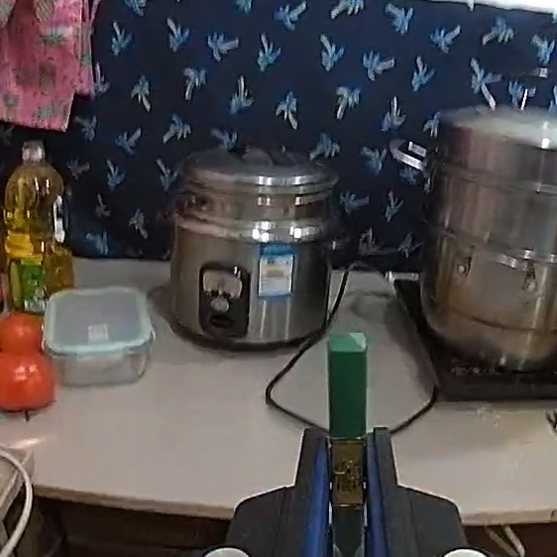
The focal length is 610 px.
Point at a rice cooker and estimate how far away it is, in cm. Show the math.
Location: (251, 271)
Endpoints: (172, 245), (329, 254)
Apparent size = sqrt((329 - 172)**2 + (254 - 245)**2) = 157 px
Physical size ~ 22.0 cm
Depth = focal length * physical size / apparent size = 610 * 22.0 / 157 = 85.5 cm
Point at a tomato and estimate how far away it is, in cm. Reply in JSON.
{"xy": [19, 376], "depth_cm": 65.3}
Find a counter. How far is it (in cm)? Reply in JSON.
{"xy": [444, 455], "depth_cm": 68.9}
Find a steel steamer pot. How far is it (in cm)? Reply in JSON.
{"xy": [529, 228], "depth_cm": 71.4}
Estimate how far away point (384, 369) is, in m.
0.862
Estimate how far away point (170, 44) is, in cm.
95.7
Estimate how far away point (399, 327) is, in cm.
99.8
